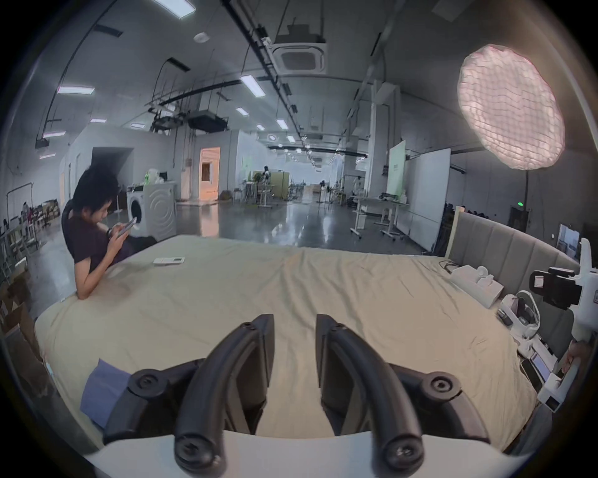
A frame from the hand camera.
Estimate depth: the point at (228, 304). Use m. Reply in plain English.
The camera's distance to the point at (228, 304) comes out to 0.492 m.
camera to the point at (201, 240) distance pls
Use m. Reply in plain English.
Judging by eye, the point at (201, 240) is 1.020 m from the camera.
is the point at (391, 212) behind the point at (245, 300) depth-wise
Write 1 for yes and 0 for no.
1
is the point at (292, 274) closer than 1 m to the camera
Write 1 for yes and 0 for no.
1
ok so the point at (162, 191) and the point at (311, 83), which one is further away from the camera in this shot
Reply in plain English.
Given the point at (162, 191) and the point at (311, 83), the farther one from the lens is the point at (311, 83).
